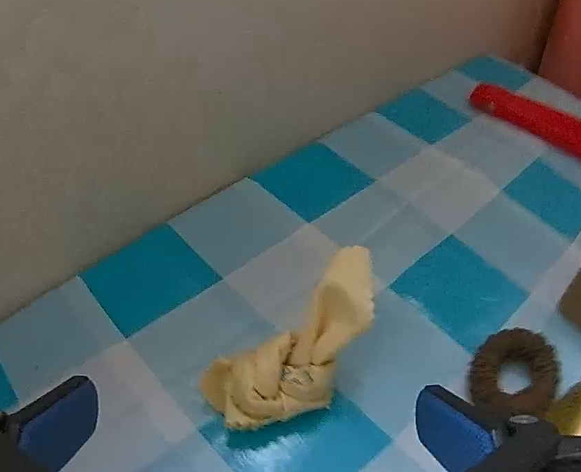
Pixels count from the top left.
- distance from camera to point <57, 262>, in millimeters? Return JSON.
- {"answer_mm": 236}
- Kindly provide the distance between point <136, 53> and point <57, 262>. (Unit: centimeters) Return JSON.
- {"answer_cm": 10.9}
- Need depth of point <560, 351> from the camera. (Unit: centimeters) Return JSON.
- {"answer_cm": 22.5}
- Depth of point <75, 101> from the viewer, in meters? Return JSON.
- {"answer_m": 0.196}
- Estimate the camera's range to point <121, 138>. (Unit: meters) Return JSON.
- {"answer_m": 0.226}
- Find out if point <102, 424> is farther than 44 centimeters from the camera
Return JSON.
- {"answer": false}
